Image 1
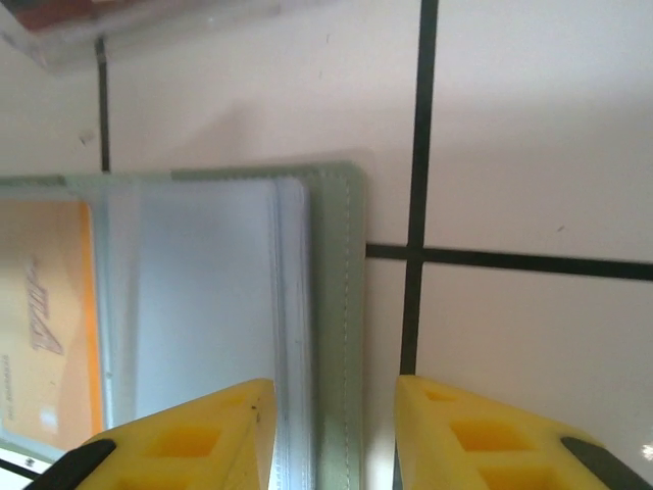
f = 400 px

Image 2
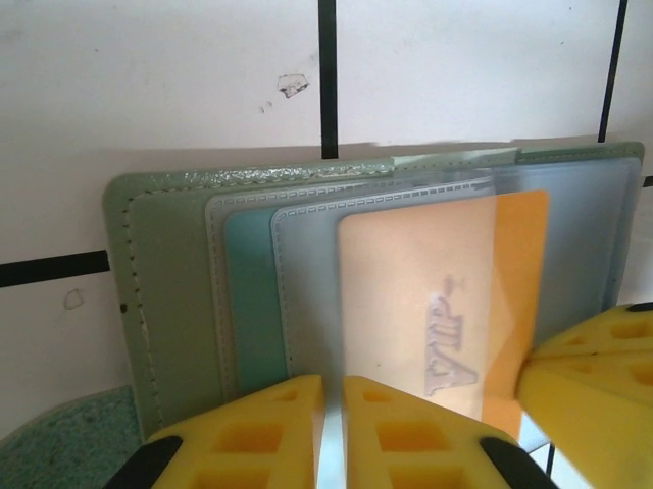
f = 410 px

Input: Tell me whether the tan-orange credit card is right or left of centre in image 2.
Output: right
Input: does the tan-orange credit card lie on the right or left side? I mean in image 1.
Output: left
